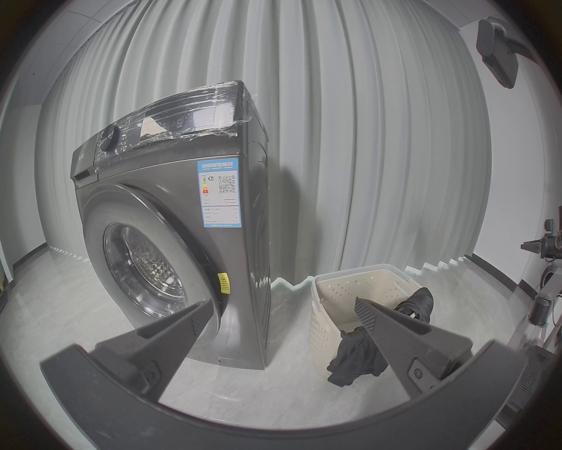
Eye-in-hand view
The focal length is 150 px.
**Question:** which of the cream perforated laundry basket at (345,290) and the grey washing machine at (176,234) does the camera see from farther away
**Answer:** the cream perforated laundry basket

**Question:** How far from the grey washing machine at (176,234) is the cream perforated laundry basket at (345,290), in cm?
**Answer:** 59.5 centimetres

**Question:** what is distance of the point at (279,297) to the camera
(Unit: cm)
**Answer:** 84.8 centimetres

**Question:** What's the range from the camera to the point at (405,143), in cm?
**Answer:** 64.6 centimetres

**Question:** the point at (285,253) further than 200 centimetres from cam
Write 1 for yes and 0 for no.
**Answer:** 0

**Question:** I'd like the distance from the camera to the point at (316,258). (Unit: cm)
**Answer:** 93.4 centimetres

